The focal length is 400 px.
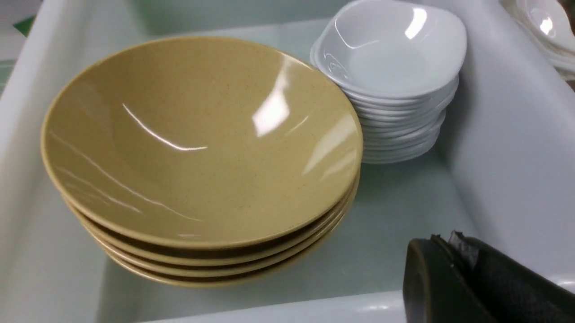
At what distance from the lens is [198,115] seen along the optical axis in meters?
0.376

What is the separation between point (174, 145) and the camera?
37.2 cm

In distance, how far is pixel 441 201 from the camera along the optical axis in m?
0.393

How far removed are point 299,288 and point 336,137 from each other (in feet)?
0.427

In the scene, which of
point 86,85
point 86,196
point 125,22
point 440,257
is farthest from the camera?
point 125,22

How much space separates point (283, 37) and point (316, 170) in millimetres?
306

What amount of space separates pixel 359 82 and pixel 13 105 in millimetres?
269

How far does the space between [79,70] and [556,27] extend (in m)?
0.511

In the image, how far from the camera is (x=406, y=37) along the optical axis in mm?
390

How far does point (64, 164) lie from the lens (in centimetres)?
26.6

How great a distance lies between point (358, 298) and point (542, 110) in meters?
0.198

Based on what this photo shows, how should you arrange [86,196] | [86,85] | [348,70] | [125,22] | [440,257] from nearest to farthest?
[440,257], [86,196], [86,85], [348,70], [125,22]

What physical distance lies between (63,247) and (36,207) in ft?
0.131

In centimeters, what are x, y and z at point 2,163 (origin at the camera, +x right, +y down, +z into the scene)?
(-18.1, -0.2, 25.8)

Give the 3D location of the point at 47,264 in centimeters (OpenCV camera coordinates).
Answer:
(-16.9, 6.9, 28.5)

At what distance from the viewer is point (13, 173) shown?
0.868 feet

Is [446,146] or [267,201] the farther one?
[446,146]

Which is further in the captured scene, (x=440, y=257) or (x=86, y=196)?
(x=86, y=196)

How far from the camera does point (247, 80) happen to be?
37.2cm

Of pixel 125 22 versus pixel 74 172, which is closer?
pixel 74 172

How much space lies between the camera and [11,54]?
0.579 meters

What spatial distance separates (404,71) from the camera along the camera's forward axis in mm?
373

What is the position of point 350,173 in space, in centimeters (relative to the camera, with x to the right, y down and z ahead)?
(4.1, 0.5, 27.3)
